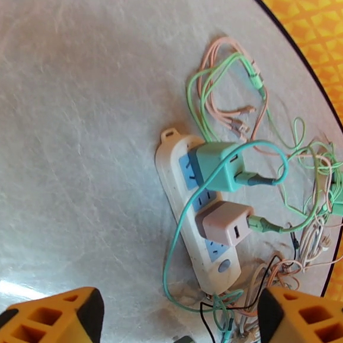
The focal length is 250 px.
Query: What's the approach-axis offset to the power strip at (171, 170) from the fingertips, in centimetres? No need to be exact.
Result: 15cm in the pointing direction.
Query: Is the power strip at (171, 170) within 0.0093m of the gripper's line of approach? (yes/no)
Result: No.
